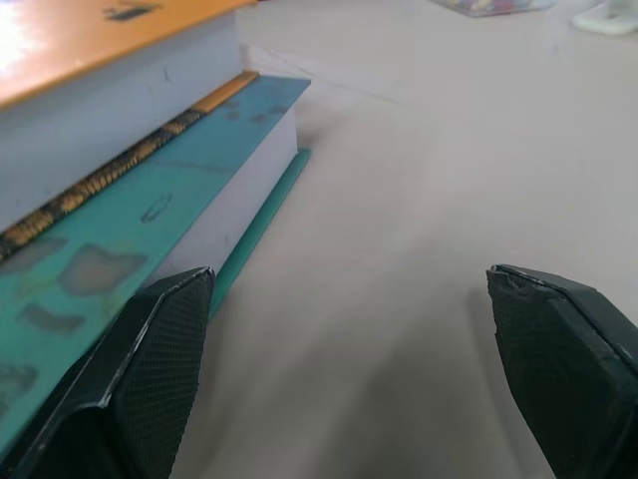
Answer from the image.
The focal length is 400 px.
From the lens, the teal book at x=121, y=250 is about 9 centimetres away.
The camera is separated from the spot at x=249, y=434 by 9 centimetres.
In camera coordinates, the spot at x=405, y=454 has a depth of 8 centimetres.
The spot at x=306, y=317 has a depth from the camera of 11 centimetres.
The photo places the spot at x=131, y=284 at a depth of 8 centimetres.
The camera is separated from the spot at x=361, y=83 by 23 centimetres.
